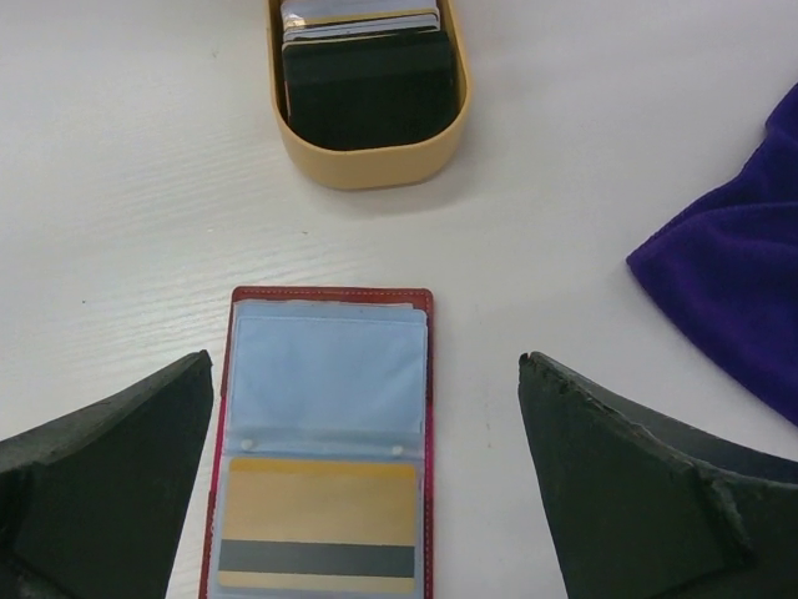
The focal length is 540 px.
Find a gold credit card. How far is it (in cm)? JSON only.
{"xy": [322, 517], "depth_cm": 23.8}
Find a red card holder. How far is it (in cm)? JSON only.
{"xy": [417, 298], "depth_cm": 27.8}
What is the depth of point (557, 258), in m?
0.29
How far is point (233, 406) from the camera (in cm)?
25.5
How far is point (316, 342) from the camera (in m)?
0.26
